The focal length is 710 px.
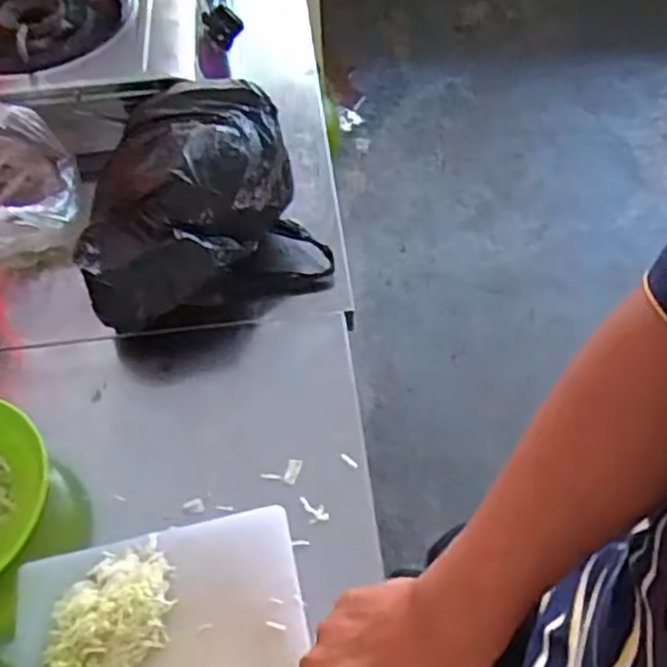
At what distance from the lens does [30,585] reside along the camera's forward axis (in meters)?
0.538

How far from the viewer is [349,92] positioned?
2.014m

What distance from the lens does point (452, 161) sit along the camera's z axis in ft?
6.034

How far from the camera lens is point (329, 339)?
0.665m

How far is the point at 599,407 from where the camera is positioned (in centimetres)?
37.3

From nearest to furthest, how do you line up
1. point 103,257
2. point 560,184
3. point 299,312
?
point 103,257
point 299,312
point 560,184

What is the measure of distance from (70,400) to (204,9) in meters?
0.469

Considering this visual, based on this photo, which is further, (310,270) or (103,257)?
(310,270)

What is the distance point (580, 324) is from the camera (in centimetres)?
161.9

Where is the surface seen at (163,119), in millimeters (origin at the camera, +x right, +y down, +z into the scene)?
(-163, -204, 676)

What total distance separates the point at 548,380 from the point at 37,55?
1.171 metres

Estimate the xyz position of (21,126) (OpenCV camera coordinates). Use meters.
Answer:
(-0.308, -0.204, 0.699)

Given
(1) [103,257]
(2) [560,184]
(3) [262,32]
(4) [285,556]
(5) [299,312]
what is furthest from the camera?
(2) [560,184]

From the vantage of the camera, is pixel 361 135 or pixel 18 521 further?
pixel 361 135

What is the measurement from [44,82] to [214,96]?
0.612ft

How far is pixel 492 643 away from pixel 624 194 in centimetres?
164.9

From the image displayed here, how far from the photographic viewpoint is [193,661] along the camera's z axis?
1.646 ft

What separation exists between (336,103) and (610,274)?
0.875 m

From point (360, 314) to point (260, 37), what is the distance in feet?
2.230

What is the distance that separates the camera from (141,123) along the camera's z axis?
0.687m

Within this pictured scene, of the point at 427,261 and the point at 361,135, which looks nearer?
the point at 427,261

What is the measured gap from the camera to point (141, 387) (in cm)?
64.2

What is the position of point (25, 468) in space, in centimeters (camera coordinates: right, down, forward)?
(-25.0, 11.0, 57.5)
